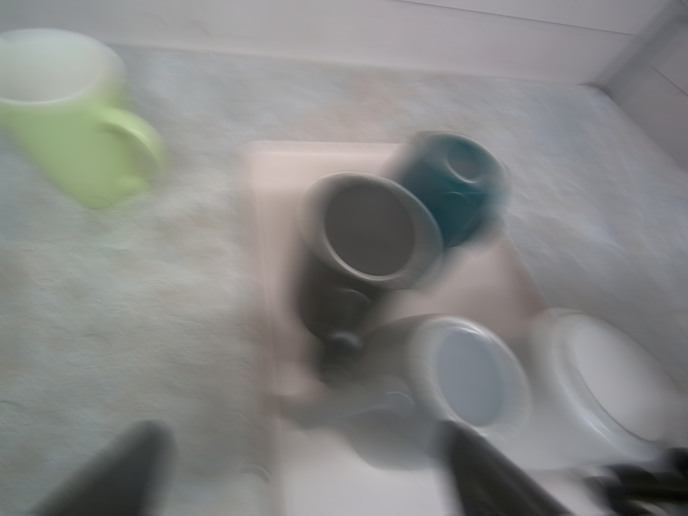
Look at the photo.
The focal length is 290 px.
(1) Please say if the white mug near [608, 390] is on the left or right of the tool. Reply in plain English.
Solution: Hmm, right.
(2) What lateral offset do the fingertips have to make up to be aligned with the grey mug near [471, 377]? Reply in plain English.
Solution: Estimate: 7.6 centimetres to the right.
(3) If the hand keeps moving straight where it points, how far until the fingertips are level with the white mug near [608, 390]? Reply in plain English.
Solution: Roughly 5.4 centimetres.
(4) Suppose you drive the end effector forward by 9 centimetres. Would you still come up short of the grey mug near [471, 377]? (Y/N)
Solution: N
